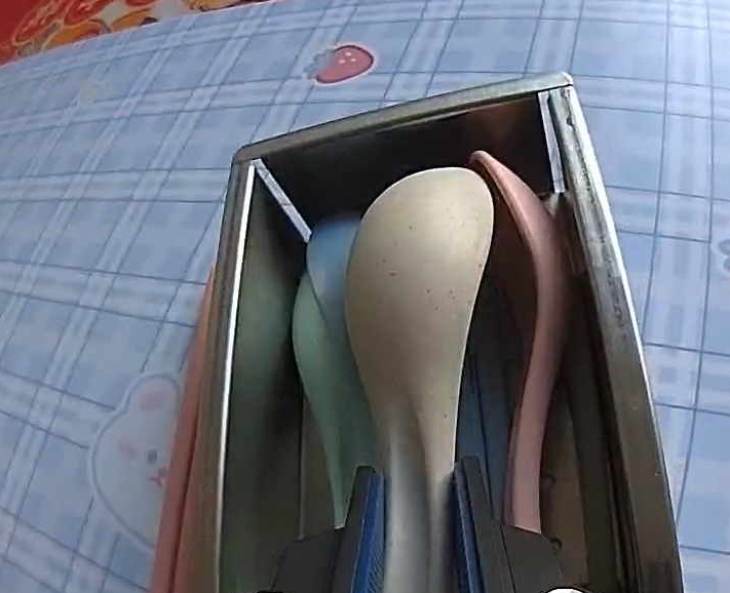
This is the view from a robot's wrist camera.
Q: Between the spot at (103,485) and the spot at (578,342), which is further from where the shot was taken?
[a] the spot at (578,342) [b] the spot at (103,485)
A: [b]
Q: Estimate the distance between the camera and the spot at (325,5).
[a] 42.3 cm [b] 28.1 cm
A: [b]
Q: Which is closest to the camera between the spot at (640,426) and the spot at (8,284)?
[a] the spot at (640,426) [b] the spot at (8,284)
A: [a]
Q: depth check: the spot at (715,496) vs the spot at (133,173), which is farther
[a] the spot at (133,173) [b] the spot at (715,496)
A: [a]
